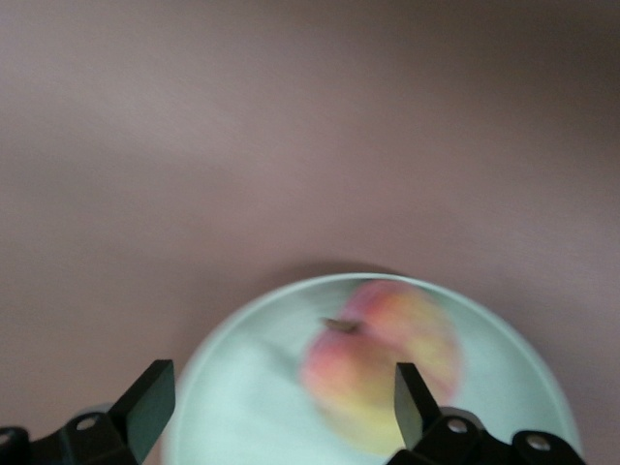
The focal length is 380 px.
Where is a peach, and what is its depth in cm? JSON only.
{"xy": [383, 363], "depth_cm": 17.8}
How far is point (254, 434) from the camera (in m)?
0.225
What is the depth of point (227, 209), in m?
0.229
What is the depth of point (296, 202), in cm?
22.5
